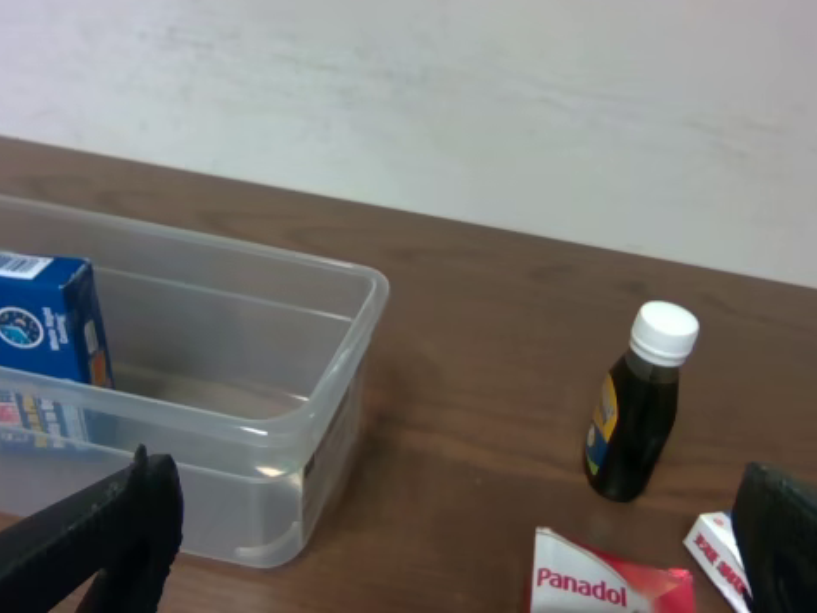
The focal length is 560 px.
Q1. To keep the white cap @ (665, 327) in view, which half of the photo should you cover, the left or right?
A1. left

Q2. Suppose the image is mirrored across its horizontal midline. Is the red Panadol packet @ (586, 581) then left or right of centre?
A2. right

